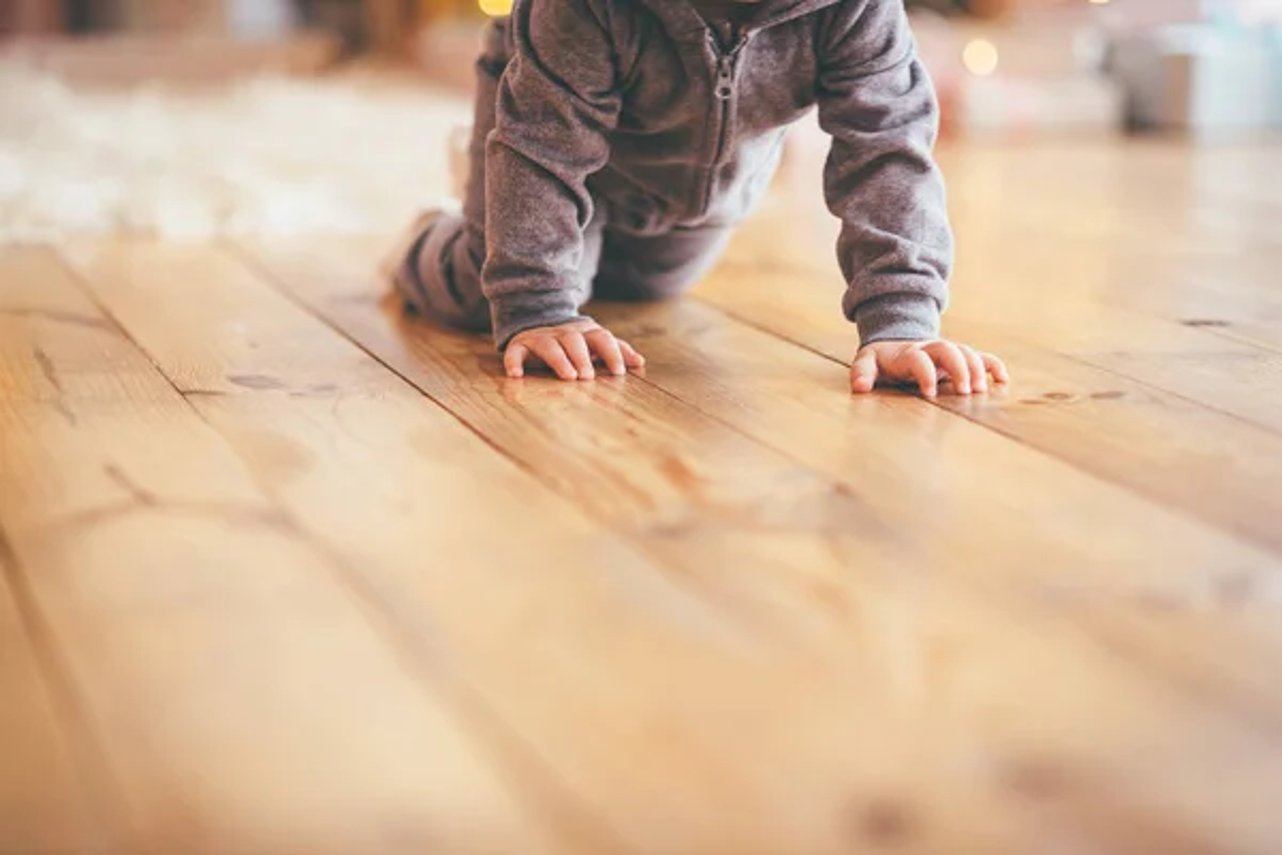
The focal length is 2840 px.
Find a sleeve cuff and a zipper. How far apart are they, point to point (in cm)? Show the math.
Sleeve cuff: at (530, 313), depth: about 194.0 cm
Zipper: at (723, 105), depth: about 189.8 cm
Gap across the image: about 18.9 cm
Depth gap = 194.0 - 189.8 = 4.2 cm
Total distance = sqrt(gap across the image^2 + depth gap^2) = sqrt(18.9^2 + 4.2^2) = 19.4 cm
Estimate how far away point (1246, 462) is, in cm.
168.2
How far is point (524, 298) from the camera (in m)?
1.937
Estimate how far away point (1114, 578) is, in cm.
148.7
